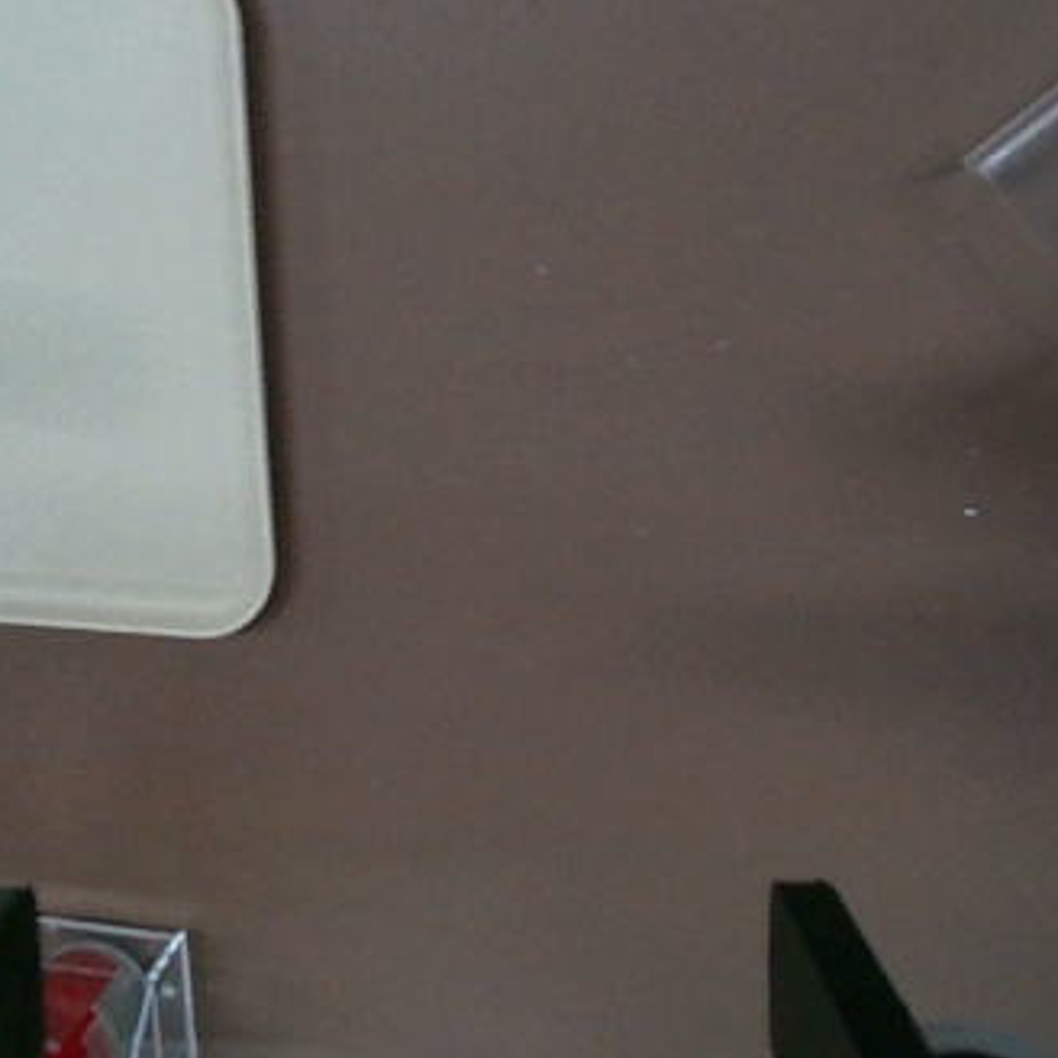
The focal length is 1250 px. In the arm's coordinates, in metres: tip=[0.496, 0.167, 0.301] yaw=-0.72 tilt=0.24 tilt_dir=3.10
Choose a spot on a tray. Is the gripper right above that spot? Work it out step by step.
Tray: pixel (56, 143)
Where the gripper would land: (627, 377)
Offset right in the picture ≈ -0.213 m
Offset up in the picture ≈ 0.086 m
Picture right, in the arm's axes = (cos(yaw), sin(yaw)) = (cos(-0.72), sin(-0.72)) = (0.752, -0.659)
Picture up, in the arm's axes = (-sin(yaw), cos(yaw)) = (0.659, 0.752)
Move = offset right × picture right + offset up × picture up = -0.213 × (0.752, -0.659) + 0.086 × (0.659, 0.752) = (-0.104, 0.205) m
New position = tip + move = (0.496, 0.167) + (-0.104, 0.205) = (0.392, 0.372) m
Length of the move = √((-0.104)² + 0.205²) = 0.230 m
Lined up (within 0.02 m)? 0.230 ≥ 0.02, so no
